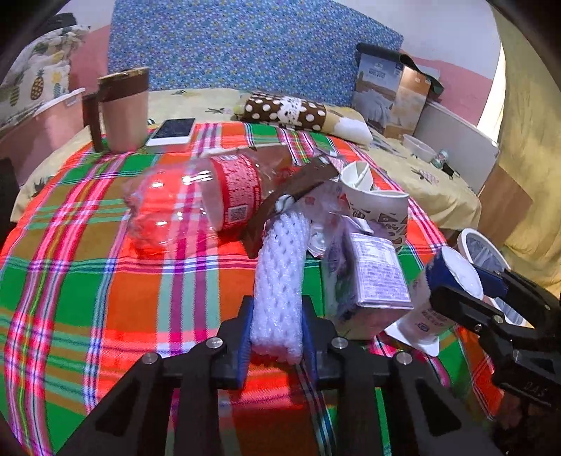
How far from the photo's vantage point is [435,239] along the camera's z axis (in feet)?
0.708

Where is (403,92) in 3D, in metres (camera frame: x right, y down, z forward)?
(0.633, -0.768, 0.756)

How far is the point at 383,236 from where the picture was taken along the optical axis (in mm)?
119

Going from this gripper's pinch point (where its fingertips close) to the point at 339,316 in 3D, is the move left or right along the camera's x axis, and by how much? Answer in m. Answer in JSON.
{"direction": "right", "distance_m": 0.032}

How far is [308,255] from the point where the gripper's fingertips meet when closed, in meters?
0.045

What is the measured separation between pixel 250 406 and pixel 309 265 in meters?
0.102

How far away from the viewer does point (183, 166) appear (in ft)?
0.448

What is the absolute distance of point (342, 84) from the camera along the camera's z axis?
1.026 m

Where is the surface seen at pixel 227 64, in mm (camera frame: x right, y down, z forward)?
(-274, -954, 829)

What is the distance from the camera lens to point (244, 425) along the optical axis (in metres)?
0.074

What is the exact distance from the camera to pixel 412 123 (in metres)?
0.932

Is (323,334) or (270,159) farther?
(270,159)

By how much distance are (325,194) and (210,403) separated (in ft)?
0.455

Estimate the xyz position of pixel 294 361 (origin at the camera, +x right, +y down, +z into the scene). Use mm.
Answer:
(8, 58, 94)

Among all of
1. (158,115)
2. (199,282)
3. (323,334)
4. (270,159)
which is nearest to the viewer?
(323,334)

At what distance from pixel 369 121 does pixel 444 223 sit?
73.0cm

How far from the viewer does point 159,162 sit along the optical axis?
0.687ft

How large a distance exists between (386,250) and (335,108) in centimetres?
74.3

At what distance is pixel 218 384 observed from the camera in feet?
0.203

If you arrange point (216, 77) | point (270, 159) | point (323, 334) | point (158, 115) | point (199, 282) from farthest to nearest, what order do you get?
1. point (216, 77)
2. point (158, 115)
3. point (270, 159)
4. point (199, 282)
5. point (323, 334)

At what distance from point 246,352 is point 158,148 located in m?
0.265

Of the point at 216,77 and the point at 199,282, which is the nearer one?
the point at 199,282

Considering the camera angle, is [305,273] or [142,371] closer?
[142,371]

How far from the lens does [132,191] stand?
0.120 m

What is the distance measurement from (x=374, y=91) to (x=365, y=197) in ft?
3.972

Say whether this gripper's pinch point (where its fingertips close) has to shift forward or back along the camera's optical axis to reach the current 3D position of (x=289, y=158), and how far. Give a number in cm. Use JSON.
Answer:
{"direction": "forward", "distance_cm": 4.4}

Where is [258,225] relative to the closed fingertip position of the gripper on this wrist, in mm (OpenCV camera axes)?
(-13, -46, 12)
